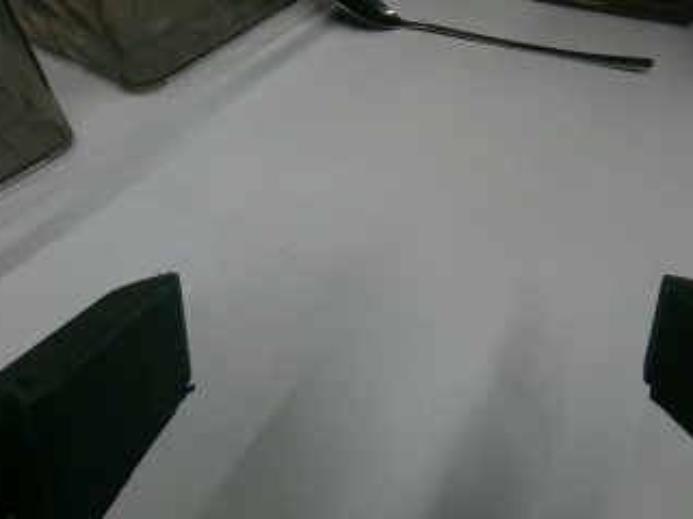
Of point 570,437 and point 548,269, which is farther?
point 548,269

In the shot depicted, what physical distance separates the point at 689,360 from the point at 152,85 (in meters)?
0.212

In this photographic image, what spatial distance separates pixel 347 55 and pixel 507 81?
81 mm

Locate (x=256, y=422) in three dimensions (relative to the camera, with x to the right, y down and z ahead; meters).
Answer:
(-0.023, 0.042, 0.123)

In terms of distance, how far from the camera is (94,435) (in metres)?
0.062

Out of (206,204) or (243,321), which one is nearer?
(243,321)

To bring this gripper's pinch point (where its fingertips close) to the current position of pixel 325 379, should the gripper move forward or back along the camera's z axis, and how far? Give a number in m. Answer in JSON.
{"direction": "forward", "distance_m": 0.018}

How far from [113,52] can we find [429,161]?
0.133m

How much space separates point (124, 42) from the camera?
0.614ft

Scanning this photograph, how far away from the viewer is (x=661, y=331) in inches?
2.88

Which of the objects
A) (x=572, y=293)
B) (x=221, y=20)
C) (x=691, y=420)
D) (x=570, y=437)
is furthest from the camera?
(x=221, y=20)

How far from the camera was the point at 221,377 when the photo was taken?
0.130 m

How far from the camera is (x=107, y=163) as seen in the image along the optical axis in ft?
0.587

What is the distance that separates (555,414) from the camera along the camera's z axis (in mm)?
127

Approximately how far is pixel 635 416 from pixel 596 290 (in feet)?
0.141

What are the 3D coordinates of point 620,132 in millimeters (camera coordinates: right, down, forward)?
(126, -58, 208)

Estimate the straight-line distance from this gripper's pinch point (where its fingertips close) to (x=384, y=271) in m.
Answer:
0.042

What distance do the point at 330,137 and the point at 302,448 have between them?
124 mm

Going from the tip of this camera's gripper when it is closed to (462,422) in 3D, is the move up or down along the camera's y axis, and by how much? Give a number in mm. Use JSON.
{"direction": "down", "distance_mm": 37}

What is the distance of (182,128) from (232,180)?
37 millimetres

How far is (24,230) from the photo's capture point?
0.158m

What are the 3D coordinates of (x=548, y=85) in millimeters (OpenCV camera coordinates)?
(101, -87, 229)

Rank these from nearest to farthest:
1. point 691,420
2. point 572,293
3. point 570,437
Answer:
point 691,420
point 570,437
point 572,293

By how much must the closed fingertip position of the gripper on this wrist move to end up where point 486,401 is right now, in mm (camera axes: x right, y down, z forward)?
(23, 32, 16)

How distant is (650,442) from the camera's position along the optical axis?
0.123m

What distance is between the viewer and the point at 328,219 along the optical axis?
0.167m

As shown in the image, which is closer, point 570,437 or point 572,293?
point 570,437
